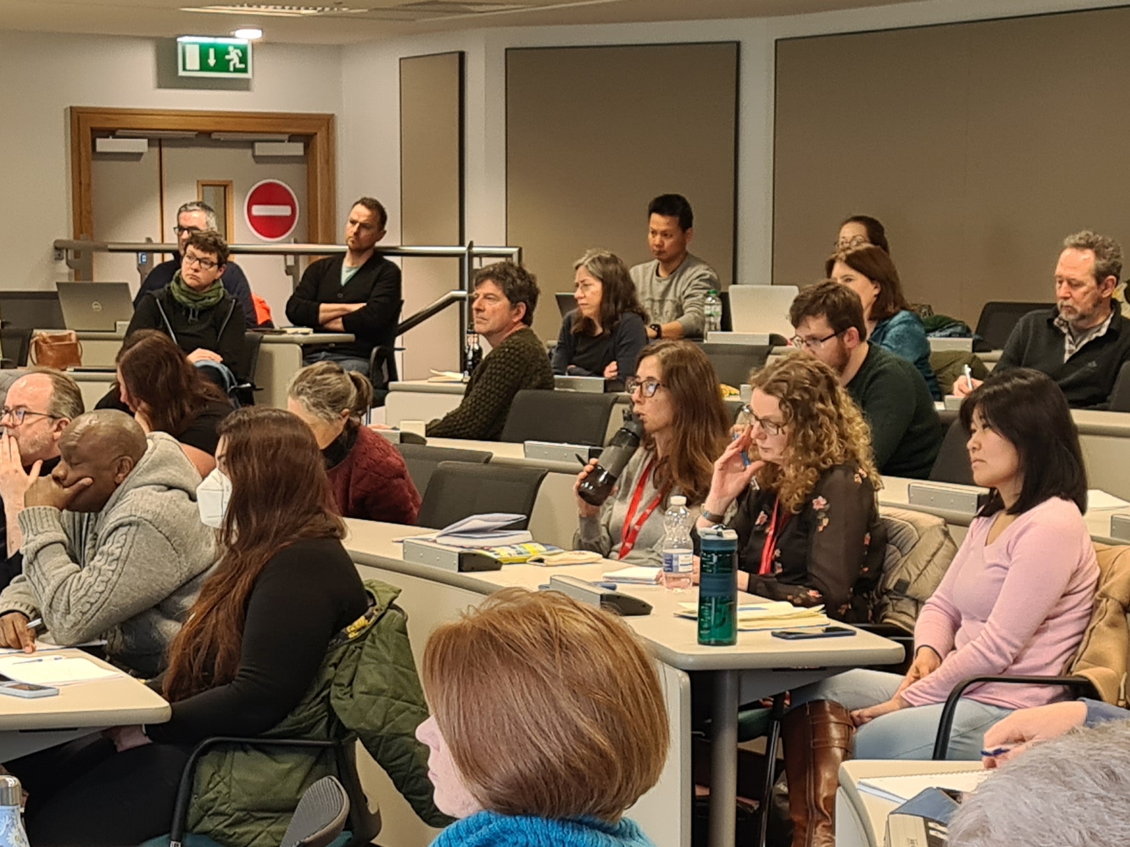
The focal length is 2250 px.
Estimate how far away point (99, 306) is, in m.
11.414
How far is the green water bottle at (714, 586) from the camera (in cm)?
464.5
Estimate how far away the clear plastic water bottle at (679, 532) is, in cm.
565.6
